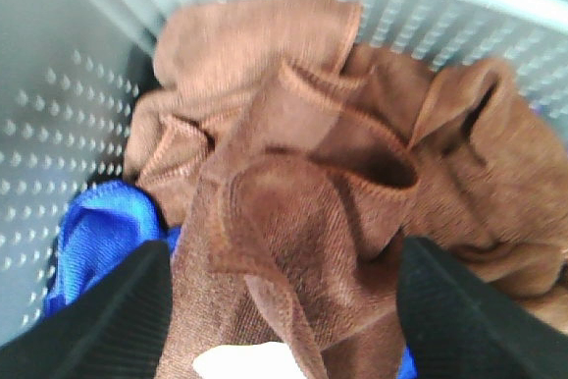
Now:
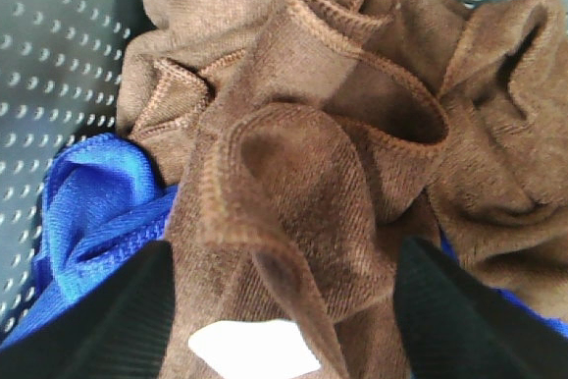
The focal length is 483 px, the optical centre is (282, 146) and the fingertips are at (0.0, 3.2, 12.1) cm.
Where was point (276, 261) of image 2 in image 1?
[270, 289]
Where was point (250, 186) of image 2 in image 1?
[248, 225]
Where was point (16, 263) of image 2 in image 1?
[31, 301]
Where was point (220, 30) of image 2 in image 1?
[220, 92]
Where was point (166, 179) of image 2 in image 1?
[168, 222]
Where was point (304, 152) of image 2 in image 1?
[293, 197]
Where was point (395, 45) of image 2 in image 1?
[371, 103]
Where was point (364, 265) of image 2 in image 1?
[347, 297]
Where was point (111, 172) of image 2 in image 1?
[119, 216]
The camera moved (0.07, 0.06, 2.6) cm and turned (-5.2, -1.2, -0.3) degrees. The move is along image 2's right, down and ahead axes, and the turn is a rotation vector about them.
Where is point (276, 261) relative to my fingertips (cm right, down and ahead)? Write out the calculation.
Same point in image 1: (270, 289)
Lens distortion: small
With the camera's turn undone = (270, 289) rotated by (5.2, 1.2, 0.3) degrees = (280, 242)
Parallax in y = 242 − 261 = -19 px
Pixels from centre = 242 − 146 = 96 px
Depth = (focal length × move down − pixels from centre × move ahead) ÷ parallax = (483 × 0.06 − 96 × 2.6) ÷ (-19) = (28.98 − 249.6) ÷ (-19) = -220.62 ÷ (-19) = 11.6 cm
Right of the camera = (x − centre x) × depth ÷ focal length = (276 − 282) × 11.6 ÷ 483 = -0.1 cm
Down from the camera = (y − centre y) × depth ÷ focal length = (261 − 146) × 11.6 ÷ 483 = 2.8 cm
From the fingertips = (right, down, depth) − fingertips = (-0.1, 2.8, 11.6) − (0.0, 3.2, 12.1) = (-0.1, -0.4, -0.5) cm
Between the fingers? yes
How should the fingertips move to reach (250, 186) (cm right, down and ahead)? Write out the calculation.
Same point in image 1: (248, 225)
Lens distortion: small
With the camera's turn undone = (248, 225) rotated by (5.2, 1.2, 0.3) degrees = (258, 180)
Parallax in x = 258 − 250 = 8 px, too small to triangulate
Estimated depth ≈ 11.6 cm
Right of the camera = (x − centre x) × depth ÷ focal length = (250 − 282) × 11.6 ÷ 483 = -0.8 cm
Down from the camera = (y − centre y) × depth ÷ focal length = (186 − 146) × 11.6 ÷ 483 = 1.0 cm
From the fingertips = (right, down, depth) − fingertips = (-0.8, 1.0, 11.6) − (0.0, 3.2, 12.1) = (-0.8, -2.2, -0.5) cm
Between the fingers? no
